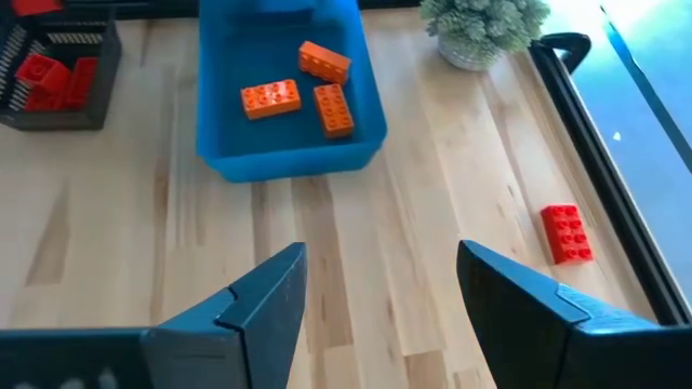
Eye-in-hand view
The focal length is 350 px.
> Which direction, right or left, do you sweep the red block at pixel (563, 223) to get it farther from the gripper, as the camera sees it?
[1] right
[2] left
[1]
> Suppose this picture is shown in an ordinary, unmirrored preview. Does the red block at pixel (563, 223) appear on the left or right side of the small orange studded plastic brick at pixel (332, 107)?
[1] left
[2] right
[2]
